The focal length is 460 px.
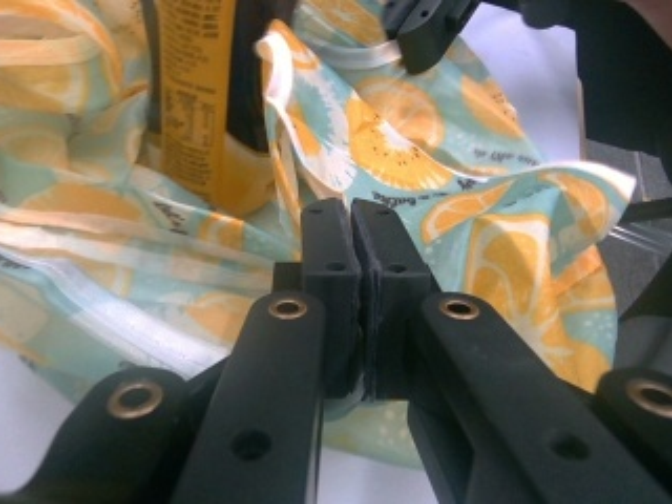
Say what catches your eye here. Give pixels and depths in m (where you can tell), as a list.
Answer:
- cloth [5,198]
- bottle [194,95]: 0.149 m

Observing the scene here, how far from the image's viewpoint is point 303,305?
0.257 ft

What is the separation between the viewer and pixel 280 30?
132 mm

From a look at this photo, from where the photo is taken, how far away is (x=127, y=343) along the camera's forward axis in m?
0.11

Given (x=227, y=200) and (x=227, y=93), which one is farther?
(x=227, y=200)

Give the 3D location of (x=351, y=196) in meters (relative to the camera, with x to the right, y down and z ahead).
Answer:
(0.004, -0.016, 0.129)

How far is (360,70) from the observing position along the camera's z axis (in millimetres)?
185

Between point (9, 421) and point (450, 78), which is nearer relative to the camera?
point (9, 421)

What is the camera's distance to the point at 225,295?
142mm

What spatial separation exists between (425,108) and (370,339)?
0.423ft

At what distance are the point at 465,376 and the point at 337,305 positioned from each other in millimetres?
29

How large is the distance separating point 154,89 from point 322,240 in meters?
0.10

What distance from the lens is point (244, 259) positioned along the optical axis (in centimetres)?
14.9

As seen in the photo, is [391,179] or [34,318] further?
[391,179]

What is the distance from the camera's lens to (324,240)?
0.09 metres

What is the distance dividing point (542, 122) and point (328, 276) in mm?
284

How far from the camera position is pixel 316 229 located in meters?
0.10

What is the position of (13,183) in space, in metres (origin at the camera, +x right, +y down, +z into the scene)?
(-0.099, -0.021, 0.134)
